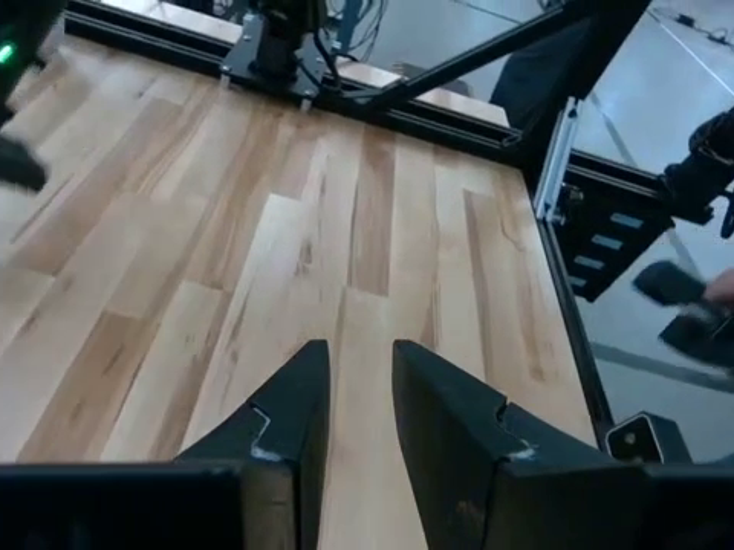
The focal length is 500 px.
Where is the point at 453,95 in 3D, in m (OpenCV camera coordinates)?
(0.133, -0.281, 0.790)

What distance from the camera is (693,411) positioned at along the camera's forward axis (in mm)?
1723

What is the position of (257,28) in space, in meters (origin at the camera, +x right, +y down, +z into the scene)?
(-0.154, -0.346, 0.684)

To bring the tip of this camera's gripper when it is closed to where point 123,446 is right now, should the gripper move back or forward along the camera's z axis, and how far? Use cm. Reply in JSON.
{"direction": "forward", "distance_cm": 18.5}

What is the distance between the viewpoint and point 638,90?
3.503 m

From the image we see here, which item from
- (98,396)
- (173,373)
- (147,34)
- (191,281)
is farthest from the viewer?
(147,34)

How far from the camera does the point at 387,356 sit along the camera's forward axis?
41.0 cm

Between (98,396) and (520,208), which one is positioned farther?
(520,208)

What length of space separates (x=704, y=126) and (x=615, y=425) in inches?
20.24

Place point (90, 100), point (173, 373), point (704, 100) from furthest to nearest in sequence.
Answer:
point (704, 100), point (90, 100), point (173, 373)

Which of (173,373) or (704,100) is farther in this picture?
(704,100)

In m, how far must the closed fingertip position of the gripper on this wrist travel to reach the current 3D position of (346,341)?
0.300

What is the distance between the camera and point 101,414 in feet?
0.994

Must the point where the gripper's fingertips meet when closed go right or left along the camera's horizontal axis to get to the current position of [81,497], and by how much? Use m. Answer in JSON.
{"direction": "left", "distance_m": 0.020}

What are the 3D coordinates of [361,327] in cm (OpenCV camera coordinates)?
(-0.6, 4.5, 42.1)

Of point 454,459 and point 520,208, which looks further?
point 520,208

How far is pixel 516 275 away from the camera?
538 millimetres

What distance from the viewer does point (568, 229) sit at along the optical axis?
0.752 metres

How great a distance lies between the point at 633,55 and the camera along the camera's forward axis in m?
4.082

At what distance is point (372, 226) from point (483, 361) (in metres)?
0.177

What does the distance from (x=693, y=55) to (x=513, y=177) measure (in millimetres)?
5098

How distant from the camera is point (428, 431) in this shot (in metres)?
0.082

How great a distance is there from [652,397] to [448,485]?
1919 millimetres

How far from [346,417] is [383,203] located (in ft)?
0.880

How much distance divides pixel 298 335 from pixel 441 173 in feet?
1.089

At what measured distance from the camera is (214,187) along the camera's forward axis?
0.485m

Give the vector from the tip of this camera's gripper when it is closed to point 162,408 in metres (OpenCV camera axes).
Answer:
(-0.137, 0.069, 0.209)
